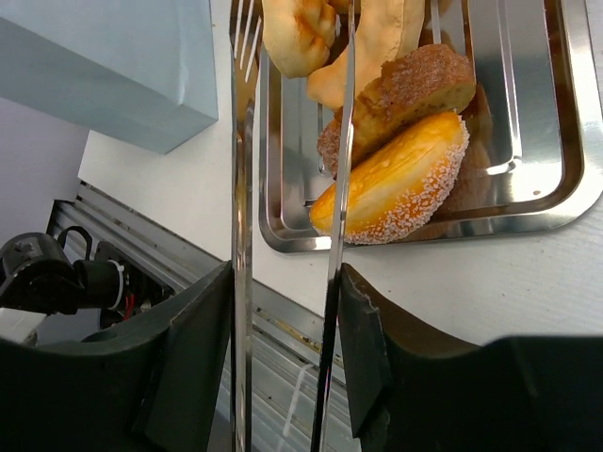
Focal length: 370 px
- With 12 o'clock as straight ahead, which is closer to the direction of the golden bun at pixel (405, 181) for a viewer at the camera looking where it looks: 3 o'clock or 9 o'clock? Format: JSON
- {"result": "3 o'clock"}
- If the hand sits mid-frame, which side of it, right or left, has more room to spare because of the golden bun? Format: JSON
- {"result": "left"}
